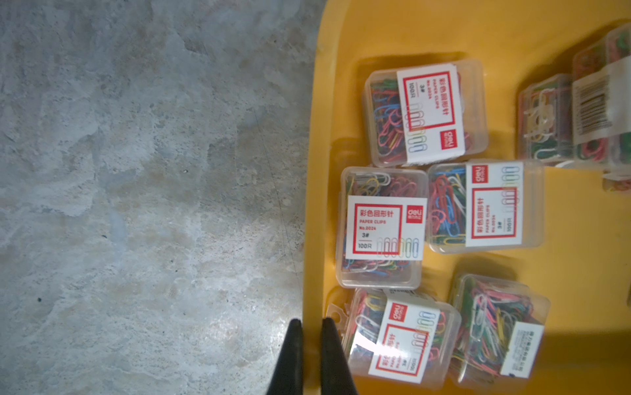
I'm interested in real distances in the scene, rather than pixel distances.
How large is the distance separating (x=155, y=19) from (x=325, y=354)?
0.197 meters

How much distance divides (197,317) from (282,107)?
0.149 meters

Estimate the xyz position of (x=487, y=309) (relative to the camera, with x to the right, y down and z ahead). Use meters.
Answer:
(0.118, 0.067, 0.147)

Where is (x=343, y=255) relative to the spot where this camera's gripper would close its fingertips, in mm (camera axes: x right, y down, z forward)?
(20, -19, 44)

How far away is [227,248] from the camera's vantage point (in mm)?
153

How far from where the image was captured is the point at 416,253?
13.9cm

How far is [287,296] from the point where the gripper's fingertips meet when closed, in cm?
6.7

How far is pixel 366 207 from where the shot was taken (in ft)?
0.449

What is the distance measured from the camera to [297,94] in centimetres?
14.8

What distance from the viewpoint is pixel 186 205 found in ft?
0.489

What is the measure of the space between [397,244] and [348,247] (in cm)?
3.1

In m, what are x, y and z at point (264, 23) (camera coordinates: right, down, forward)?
(-0.031, -0.108, 0.144)

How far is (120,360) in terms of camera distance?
155 millimetres

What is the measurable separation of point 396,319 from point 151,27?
0.233 metres

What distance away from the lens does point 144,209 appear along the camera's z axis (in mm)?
147

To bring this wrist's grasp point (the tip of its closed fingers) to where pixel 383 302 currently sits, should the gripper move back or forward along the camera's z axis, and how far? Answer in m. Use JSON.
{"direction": "forward", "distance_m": 0.046}

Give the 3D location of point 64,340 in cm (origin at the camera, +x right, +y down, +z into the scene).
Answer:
(-16.9, 8.9, 15.1)

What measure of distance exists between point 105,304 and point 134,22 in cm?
17.4

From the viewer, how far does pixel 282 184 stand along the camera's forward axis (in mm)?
152

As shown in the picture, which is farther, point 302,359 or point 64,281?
point 64,281

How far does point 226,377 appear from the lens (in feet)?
0.528

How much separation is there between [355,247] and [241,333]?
10.2cm

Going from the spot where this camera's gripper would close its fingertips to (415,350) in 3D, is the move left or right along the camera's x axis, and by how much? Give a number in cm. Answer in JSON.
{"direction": "right", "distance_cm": 6.8}

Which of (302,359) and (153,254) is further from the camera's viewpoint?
(153,254)

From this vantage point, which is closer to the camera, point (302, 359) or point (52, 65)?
point (302, 359)
